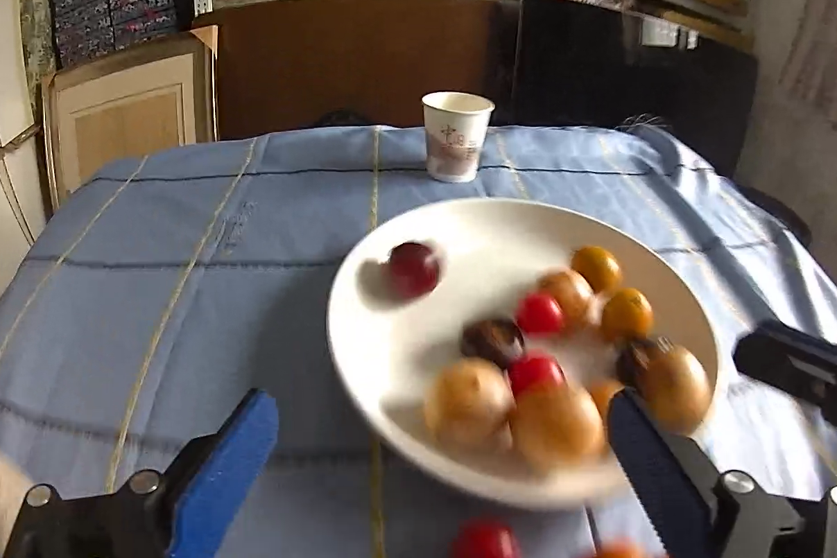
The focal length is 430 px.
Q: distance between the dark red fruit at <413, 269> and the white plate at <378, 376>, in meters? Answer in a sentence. The dark red fruit at <413, 269> and the white plate at <378, 376> sit about 0.076 m from each other.
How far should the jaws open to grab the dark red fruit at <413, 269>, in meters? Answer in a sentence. The width across the dark red fruit at <413, 269> works out to 0.036 m.
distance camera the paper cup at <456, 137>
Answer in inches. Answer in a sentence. The estimated depth of the paper cup at <456, 137> from the camera is 16.3 in.
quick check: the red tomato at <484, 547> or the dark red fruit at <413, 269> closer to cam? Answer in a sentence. Out of the red tomato at <484, 547> and the dark red fruit at <413, 269>, closest to the camera is the red tomato.
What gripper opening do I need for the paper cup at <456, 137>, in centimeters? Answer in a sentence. The width of the paper cup at <456, 137> is 6.1 cm.
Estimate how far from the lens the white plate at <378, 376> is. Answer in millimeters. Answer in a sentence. The white plate at <378, 376> has a depth from the camera of 238 mm.
